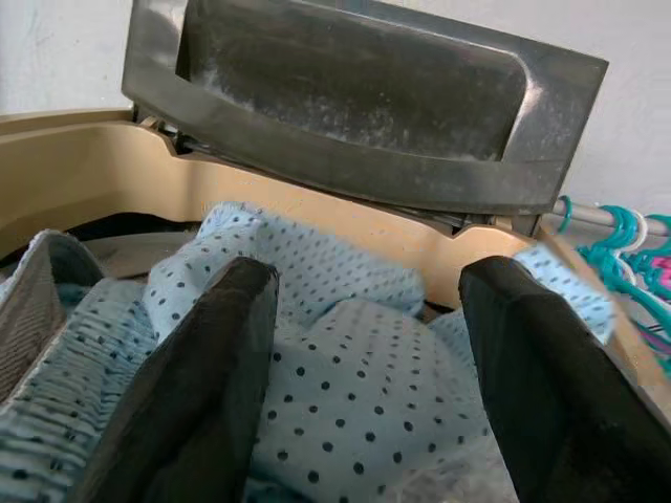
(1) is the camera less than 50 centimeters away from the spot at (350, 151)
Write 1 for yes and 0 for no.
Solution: 1
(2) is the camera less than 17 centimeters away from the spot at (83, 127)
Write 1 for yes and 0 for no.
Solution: 0
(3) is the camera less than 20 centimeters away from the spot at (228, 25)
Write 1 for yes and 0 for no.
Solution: 0
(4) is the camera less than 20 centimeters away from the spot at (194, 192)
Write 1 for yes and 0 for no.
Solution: 0
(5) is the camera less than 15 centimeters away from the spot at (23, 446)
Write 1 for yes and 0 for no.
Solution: 1
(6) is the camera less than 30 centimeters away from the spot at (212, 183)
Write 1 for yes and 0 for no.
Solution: 0
